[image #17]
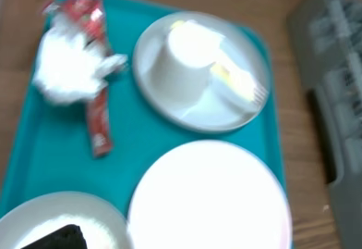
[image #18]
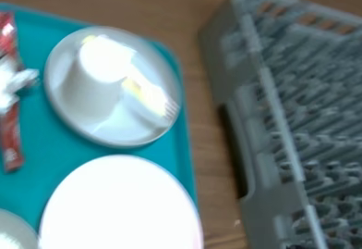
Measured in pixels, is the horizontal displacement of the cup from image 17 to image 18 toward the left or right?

left

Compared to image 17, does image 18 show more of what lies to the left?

no

